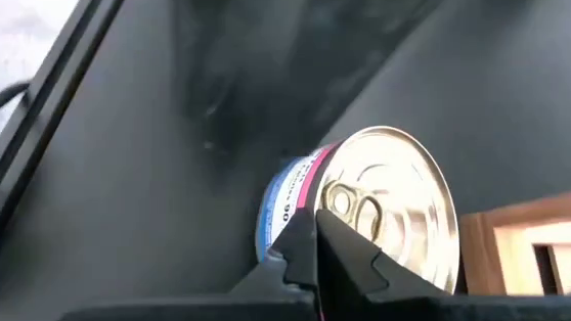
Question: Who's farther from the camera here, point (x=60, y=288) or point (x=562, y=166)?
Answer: point (x=562, y=166)

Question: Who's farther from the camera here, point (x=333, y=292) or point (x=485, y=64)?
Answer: point (x=485, y=64)

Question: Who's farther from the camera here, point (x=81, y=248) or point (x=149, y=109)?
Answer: point (x=149, y=109)

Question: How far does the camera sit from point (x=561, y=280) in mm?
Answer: 187

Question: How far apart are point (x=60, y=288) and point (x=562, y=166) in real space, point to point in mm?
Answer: 311

